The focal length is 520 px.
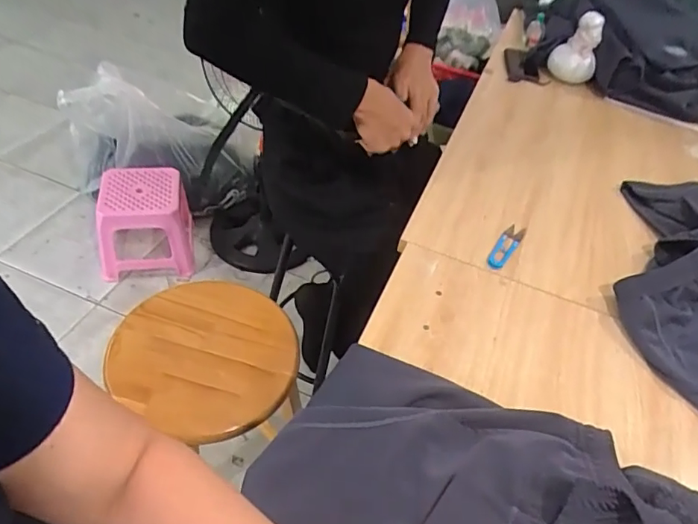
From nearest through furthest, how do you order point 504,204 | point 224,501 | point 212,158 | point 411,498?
point 224,501, point 411,498, point 504,204, point 212,158

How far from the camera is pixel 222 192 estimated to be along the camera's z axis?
5.717ft

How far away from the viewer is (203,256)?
170.8cm

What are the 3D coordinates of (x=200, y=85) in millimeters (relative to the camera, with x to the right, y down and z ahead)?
(-641, -763, 2231)

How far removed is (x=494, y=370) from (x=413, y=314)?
122 mm

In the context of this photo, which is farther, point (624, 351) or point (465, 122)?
point (465, 122)

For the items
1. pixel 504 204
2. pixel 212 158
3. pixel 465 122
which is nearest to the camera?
pixel 504 204

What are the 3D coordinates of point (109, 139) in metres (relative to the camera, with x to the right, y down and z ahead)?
(-0.718, -0.366, 1.549)

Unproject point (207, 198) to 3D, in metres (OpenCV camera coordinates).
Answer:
(-0.468, -0.209, 1.708)

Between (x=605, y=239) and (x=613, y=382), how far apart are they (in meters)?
0.29

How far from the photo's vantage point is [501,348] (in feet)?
2.16

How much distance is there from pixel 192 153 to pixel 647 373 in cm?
138.1

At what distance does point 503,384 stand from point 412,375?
4.75 inches

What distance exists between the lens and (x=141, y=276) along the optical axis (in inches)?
63.09

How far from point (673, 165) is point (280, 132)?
756mm

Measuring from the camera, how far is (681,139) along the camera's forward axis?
1088mm

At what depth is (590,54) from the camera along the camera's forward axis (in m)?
1.16

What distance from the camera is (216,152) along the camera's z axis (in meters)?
1.62

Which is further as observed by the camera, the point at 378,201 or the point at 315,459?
the point at 378,201

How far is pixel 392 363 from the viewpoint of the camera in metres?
0.61

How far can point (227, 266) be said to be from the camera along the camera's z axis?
1.69 m

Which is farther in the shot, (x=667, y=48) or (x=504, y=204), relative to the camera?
(x=667, y=48)

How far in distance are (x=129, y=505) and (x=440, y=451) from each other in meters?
0.31
